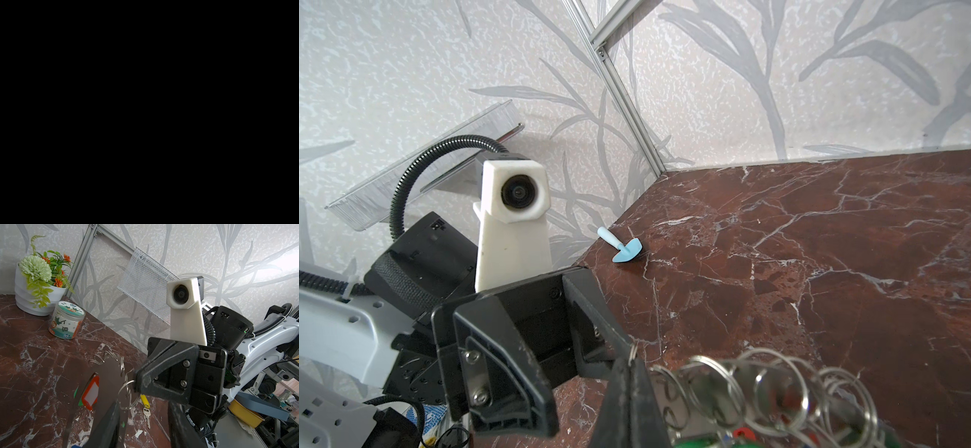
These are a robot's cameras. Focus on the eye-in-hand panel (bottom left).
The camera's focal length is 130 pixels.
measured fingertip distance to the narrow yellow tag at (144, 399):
33.7 cm.
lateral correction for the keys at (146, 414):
Right 1.1 cm.
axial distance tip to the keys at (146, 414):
16.6 cm.
